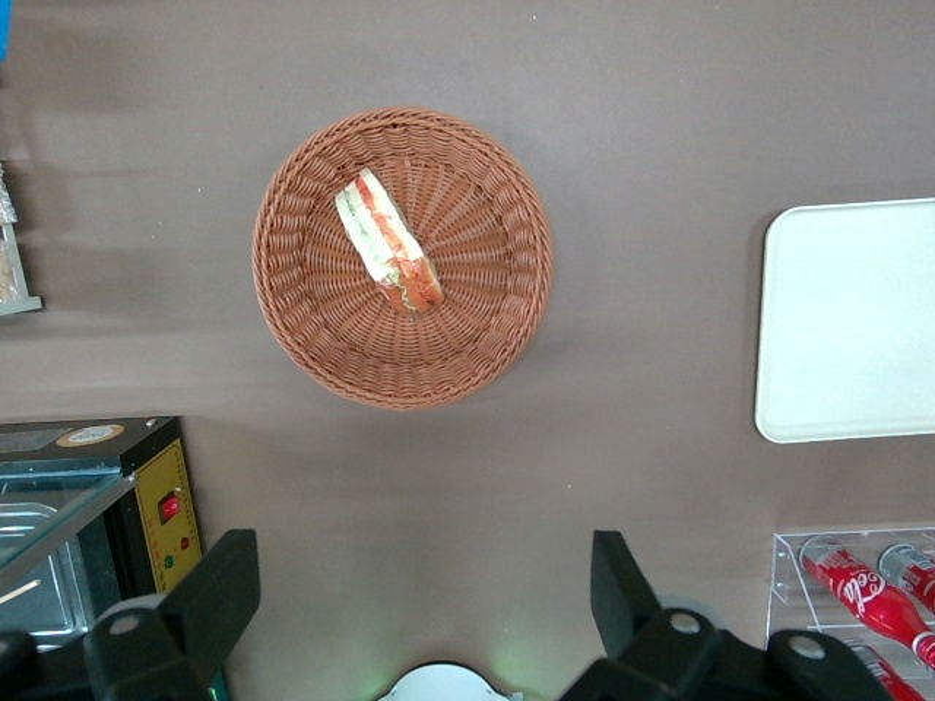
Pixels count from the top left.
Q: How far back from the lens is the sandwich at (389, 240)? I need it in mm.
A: Roughly 496 mm from the viewpoint.
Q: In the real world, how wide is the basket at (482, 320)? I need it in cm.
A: The basket at (482, 320): about 29.4 cm.
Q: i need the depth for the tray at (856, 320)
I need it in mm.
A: Looks like 626 mm.
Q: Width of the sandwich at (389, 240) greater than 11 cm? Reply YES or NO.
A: NO
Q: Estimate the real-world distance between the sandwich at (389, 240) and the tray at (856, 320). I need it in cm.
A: About 52.1 cm.
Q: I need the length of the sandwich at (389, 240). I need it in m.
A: Looks like 0.145 m.
